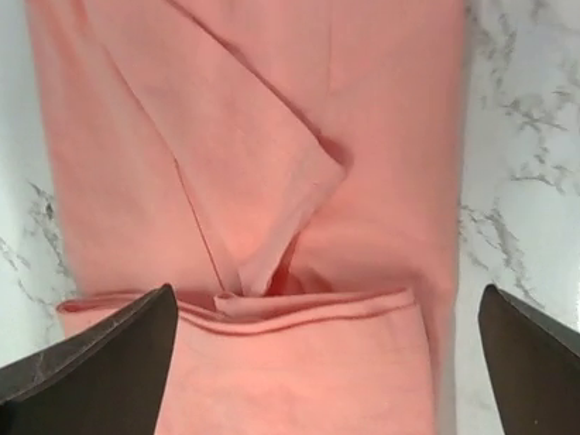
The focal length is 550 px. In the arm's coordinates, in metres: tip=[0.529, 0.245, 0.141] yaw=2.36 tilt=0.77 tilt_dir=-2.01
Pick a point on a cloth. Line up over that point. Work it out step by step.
Cloth: pixel (246, 48)
Going straight down, the gripper lands at: (405, 235)
Error right in the picture: about -0.079 m
Error up in the picture: about 0.089 m
Picture right, in the arm's axes = (cos(yaw), sin(yaw)) = (cos(2.36), sin(2.36)) = (-0.710, 0.704)
Picture up, in the arm's axes = (-sin(yaw), cos(yaw)) = (-0.704, -0.710)
Move = error right * picture right + error up * picture up = -0.079 * (-0.710, 0.704) + 0.089 * (-0.704, -0.710) = (-0.007, -0.119) m
Goal = tip + move = (0.529, 0.245) + (-0.007, -0.119) = (0.522, 0.126) m
Distance to move = sqrt((-0.007)^2 + (-0.119)^2) = 0.119 m
Lined up to begin with (within 0.02 m)? 0.119 >= 0.02, so no
